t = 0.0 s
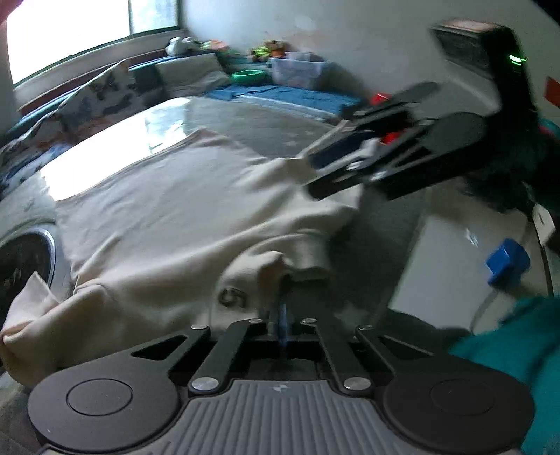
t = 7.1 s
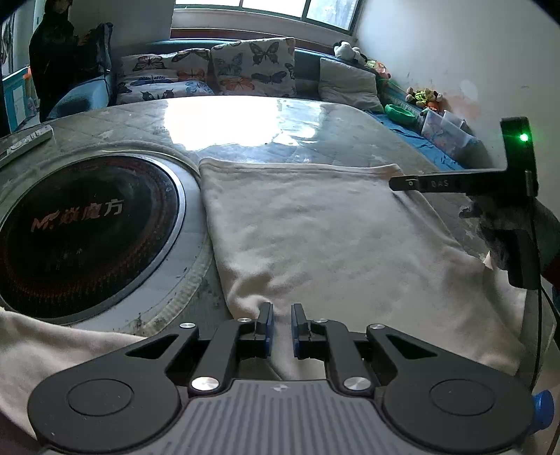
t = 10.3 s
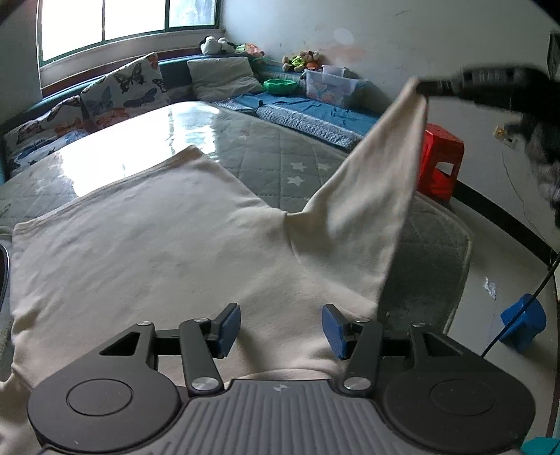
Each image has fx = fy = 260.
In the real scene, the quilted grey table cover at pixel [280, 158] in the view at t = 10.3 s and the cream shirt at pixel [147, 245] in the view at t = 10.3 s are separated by 0.22 m, point to point.
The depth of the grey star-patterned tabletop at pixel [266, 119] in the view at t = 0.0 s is 0.45 m.
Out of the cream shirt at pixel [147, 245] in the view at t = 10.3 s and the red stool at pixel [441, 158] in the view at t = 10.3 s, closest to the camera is the cream shirt.
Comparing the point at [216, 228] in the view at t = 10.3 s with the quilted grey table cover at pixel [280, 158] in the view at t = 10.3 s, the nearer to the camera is the point at [216, 228] in the view at t = 10.3 s.
